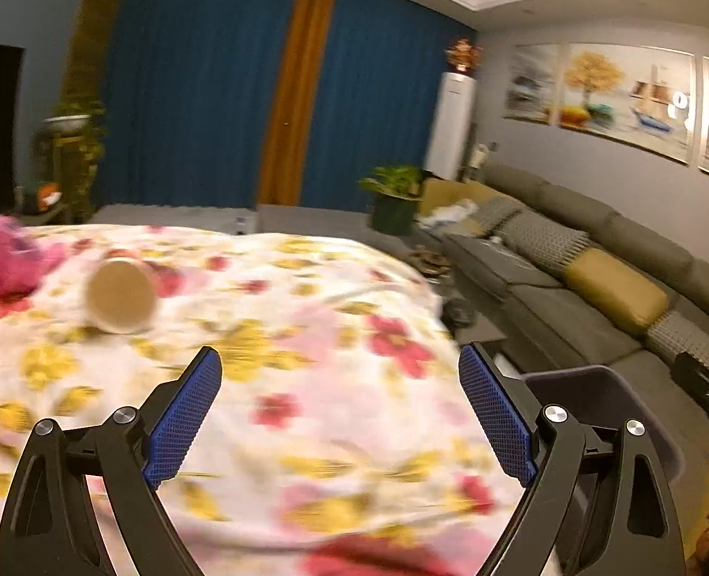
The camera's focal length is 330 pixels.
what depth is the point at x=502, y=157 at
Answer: 105.1 in
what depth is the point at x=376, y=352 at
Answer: 10.4 in
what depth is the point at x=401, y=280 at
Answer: 17.9 in
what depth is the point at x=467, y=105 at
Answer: 106.0 in
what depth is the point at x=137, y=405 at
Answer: 7.1 in
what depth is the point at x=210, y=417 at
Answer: 7.2 in
